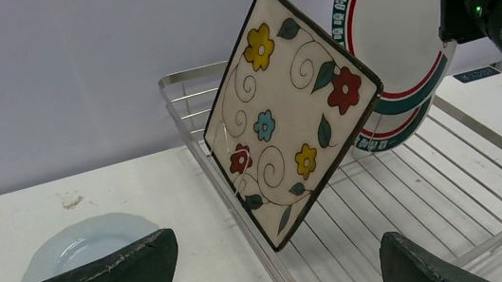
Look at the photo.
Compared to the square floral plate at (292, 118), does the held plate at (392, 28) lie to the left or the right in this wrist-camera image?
right
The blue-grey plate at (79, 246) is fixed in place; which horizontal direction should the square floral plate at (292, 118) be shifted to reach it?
left
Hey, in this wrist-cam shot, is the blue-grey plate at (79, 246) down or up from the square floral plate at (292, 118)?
down
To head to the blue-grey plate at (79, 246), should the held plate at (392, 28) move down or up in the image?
down
